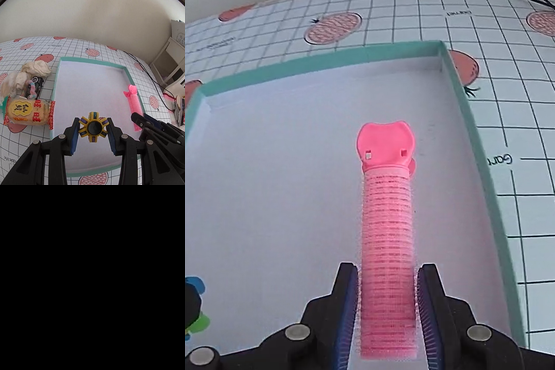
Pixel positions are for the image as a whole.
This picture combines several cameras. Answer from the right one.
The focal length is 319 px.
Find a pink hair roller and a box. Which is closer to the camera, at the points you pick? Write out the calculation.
Pink hair roller: at (385, 232), depth: about 12.5 cm
Box: at (320, 59), depth: about 25.0 cm
Comparison: 12.5 < 25.0
Closer: pink hair roller
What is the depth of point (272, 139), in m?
0.238
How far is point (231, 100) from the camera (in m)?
0.267
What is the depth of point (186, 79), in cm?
32.4
